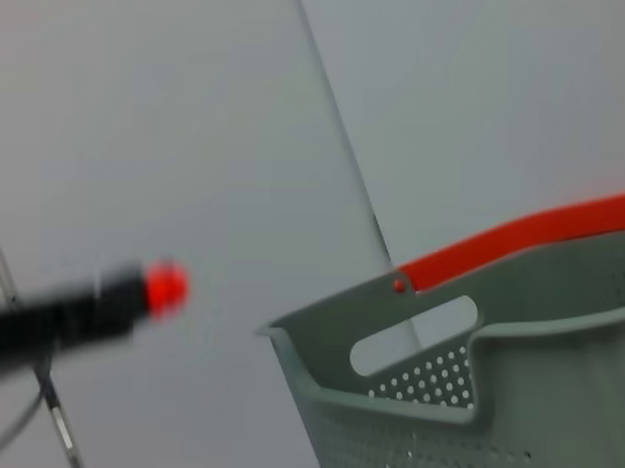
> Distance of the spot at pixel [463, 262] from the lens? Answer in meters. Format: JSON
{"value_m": 0.671}
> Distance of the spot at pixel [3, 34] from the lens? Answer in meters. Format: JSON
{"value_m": 0.809}
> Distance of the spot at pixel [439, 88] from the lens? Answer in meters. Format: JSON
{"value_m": 0.771}
